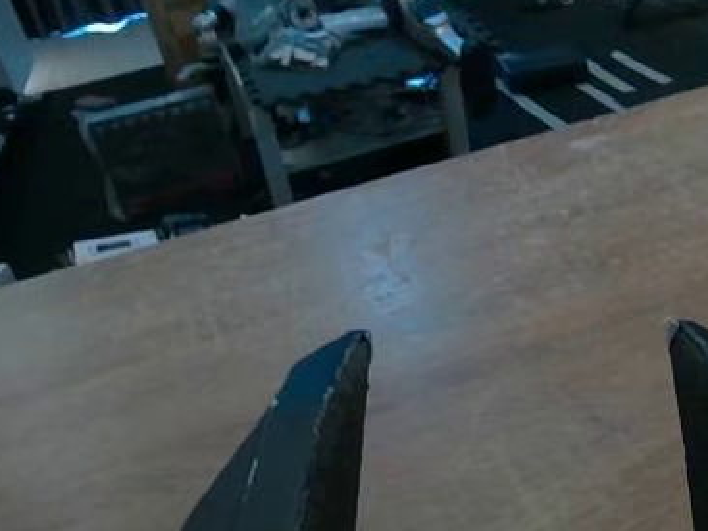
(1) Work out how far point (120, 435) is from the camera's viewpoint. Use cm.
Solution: 36.3 centimetres
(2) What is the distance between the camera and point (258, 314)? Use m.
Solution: 0.417 metres
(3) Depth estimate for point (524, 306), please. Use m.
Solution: 0.376 metres
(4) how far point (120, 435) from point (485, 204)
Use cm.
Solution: 23.7 centimetres
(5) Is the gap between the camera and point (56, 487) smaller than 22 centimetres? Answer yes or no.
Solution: No
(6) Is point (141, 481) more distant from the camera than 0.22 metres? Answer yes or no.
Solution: Yes
